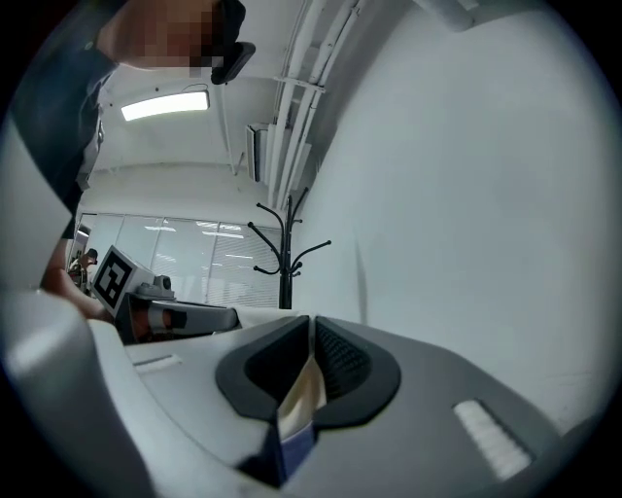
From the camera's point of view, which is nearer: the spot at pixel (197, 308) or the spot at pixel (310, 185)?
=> The spot at pixel (197, 308).
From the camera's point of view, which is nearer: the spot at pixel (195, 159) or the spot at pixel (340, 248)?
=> The spot at pixel (340, 248).
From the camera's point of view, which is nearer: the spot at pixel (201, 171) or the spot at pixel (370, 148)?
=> The spot at pixel (370, 148).
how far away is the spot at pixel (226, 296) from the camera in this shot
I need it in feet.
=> 6.7ft.
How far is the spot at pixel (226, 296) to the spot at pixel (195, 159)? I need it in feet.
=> 8.7ft.
